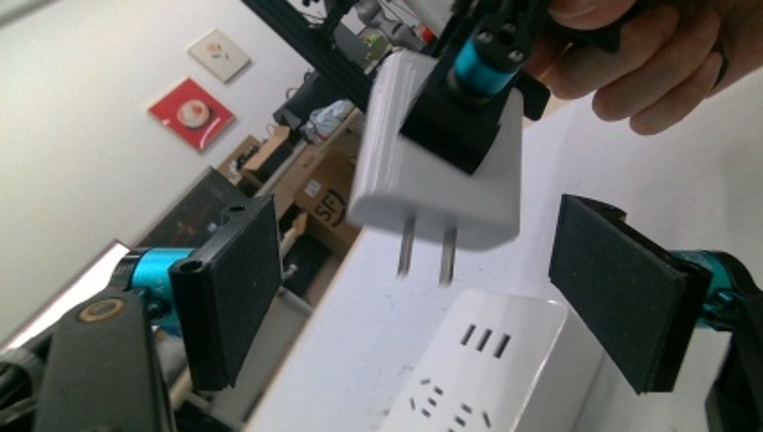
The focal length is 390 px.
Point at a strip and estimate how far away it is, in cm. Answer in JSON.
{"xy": [490, 369], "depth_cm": 18.9}
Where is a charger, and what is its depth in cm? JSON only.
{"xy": [439, 170], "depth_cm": 10.5}
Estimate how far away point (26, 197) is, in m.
2.513
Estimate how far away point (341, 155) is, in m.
2.984
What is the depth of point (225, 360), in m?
0.074
